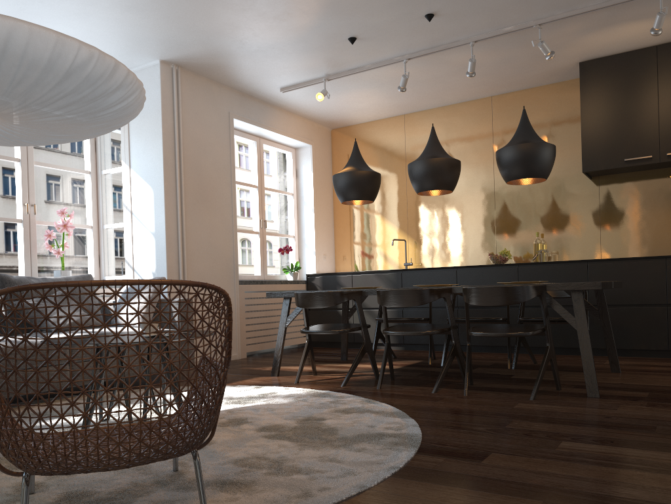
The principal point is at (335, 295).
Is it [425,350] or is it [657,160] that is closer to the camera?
[657,160]

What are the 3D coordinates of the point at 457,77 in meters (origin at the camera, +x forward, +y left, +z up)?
(5.85, -1.23, 2.20)

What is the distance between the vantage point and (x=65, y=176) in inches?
1965

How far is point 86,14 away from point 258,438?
355 cm

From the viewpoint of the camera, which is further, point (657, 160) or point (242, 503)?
point (657, 160)

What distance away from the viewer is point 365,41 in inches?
194

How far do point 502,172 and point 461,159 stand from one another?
2634 mm

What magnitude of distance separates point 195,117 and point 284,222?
48636 mm

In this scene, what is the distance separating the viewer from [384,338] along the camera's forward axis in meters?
5.52

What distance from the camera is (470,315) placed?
233 inches

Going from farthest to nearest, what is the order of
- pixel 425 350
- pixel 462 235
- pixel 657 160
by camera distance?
pixel 462 235
pixel 425 350
pixel 657 160

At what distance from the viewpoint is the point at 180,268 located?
209 inches

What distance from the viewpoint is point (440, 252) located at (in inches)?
269

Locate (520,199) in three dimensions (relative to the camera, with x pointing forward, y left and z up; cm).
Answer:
(633, -202, 105)

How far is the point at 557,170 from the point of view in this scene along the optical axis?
612 cm

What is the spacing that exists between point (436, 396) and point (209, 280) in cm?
289

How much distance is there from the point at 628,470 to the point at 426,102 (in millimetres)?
5363

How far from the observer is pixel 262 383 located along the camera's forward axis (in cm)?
432

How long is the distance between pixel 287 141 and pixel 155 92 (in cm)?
203

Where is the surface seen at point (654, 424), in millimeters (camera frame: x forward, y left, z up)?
(2709, -1490, -603)

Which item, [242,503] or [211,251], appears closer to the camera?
[242,503]

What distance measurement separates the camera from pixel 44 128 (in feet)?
8.60

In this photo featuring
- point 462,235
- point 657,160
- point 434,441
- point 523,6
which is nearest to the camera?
point 434,441
